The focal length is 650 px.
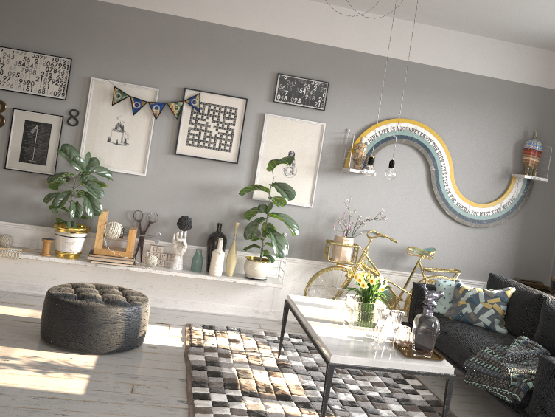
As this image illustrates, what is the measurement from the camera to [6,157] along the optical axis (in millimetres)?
5709

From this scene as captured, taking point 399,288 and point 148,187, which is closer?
point 148,187

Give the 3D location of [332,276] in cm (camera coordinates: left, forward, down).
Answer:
(-53, 627, 65)

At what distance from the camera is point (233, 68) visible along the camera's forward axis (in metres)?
5.94

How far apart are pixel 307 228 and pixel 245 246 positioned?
61 cm

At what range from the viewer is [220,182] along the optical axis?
6.03m

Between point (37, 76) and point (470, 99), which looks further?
point (470, 99)

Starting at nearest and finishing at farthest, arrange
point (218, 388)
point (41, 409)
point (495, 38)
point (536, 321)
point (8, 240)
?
point (41, 409), point (218, 388), point (536, 321), point (8, 240), point (495, 38)

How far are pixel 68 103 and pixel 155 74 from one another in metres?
0.79

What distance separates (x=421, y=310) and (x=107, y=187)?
2946mm

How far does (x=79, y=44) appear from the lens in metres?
5.73

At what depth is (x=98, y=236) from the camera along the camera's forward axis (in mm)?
5657

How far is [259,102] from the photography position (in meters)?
6.01

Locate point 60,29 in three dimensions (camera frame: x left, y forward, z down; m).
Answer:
(1.88, 5.70, -1.55)

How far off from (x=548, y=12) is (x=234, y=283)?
359cm

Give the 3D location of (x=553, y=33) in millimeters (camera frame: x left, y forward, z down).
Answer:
(-2491, 5714, -1577)

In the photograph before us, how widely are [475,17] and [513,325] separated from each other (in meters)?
2.66

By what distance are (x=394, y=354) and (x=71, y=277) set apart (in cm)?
335

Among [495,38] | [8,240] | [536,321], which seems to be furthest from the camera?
[495,38]

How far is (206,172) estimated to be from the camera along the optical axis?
236 inches

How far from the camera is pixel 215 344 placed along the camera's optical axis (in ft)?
16.6

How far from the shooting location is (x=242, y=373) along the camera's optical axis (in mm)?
4504
